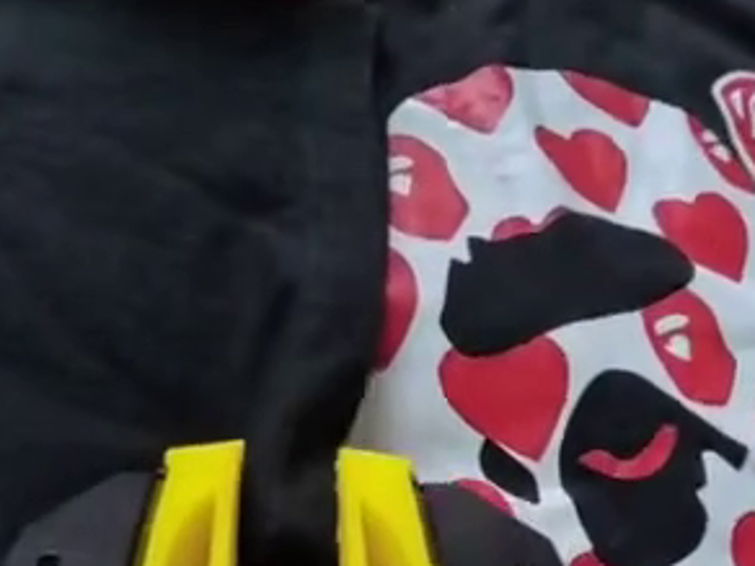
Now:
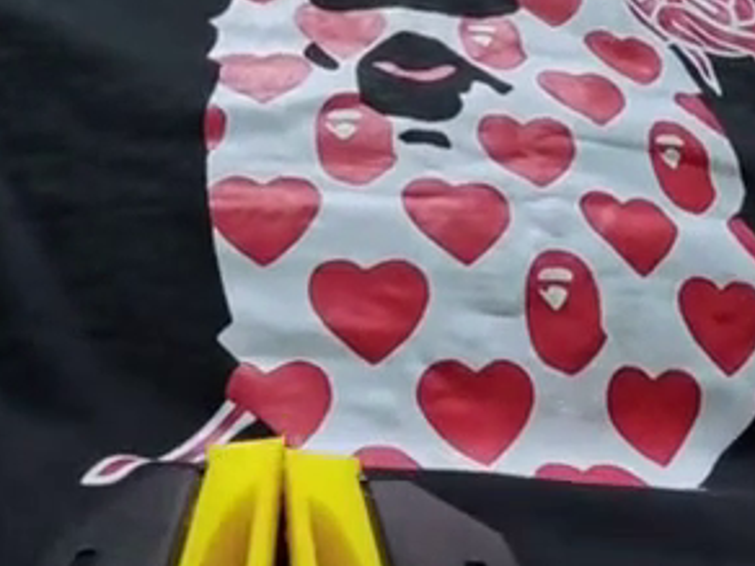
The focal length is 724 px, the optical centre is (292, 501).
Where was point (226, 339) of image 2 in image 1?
out of view
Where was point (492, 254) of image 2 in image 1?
out of view
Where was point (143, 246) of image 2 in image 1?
out of view
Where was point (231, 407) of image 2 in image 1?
out of view
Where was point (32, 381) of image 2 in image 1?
out of view
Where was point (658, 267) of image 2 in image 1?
out of view
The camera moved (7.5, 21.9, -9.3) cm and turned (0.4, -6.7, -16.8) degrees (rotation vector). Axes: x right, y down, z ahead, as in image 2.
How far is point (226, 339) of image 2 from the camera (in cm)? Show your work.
Same point in image 1: out of view, so can't triangulate
Estimated depth ≈ 25.6 cm
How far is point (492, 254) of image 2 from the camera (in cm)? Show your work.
Same point in image 1: out of view, so can't triangulate
Estimated depth ≈ 26.4 cm
